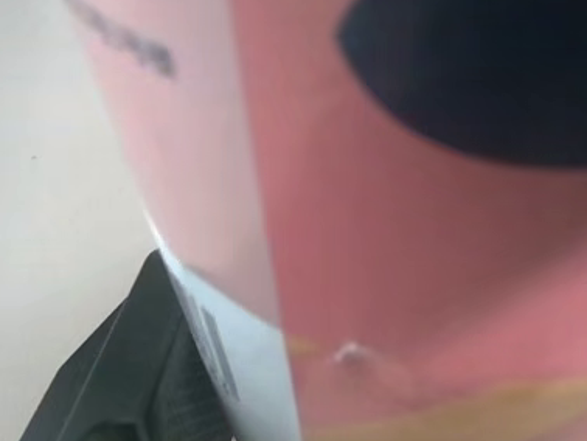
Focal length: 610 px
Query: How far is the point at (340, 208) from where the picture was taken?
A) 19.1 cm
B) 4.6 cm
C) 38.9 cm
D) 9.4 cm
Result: B
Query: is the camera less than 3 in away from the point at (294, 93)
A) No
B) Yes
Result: B
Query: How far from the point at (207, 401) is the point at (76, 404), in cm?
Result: 1.4 cm
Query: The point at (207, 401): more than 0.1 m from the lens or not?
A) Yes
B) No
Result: B
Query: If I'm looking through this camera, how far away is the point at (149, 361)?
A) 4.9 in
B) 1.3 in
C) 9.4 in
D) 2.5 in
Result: D
